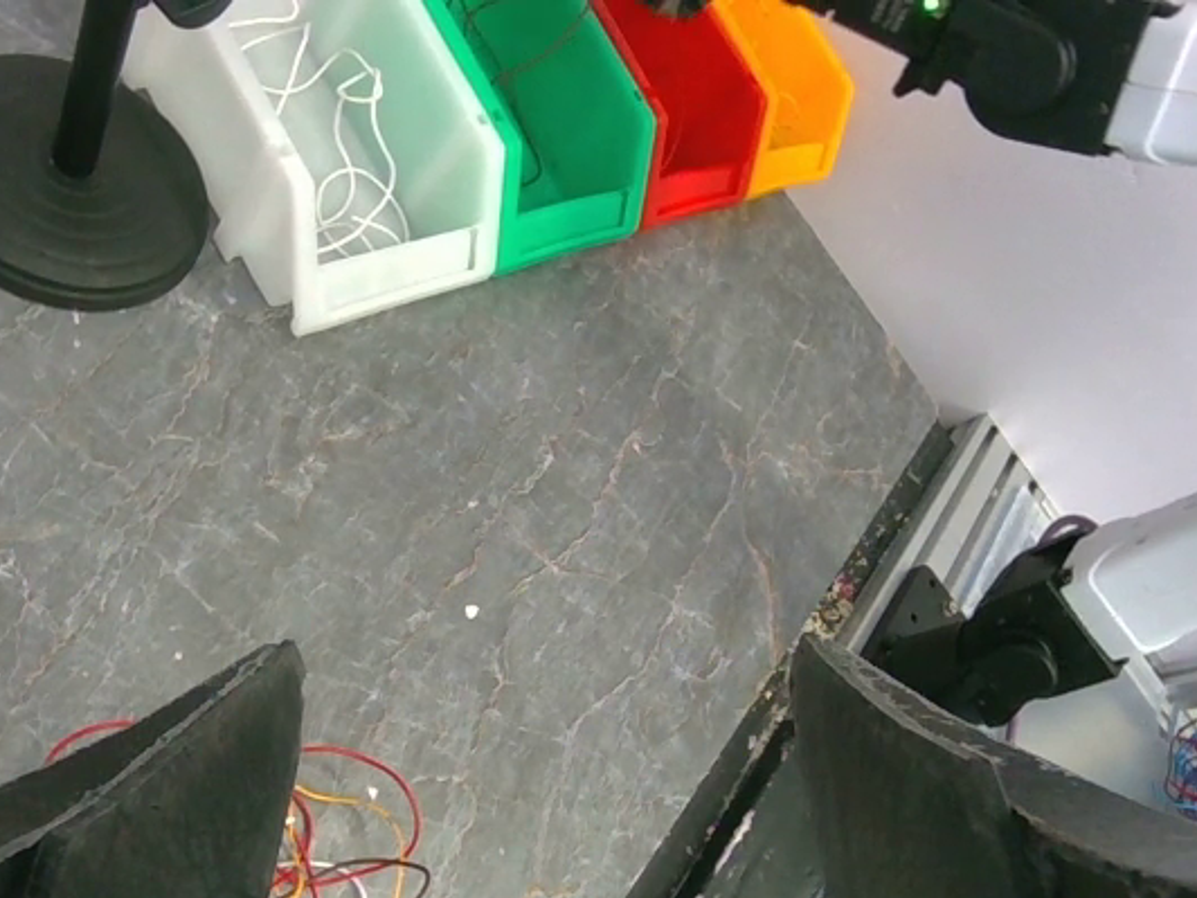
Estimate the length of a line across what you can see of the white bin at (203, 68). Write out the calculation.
Actual span ≈ 13.1 cm
Opposite edges: (212, 201), (456, 65)
Apparent span = √((456 − 212)² + (201 − 65)²) = 279 px
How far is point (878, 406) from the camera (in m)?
0.725
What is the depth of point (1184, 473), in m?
0.753
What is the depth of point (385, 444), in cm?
46.4
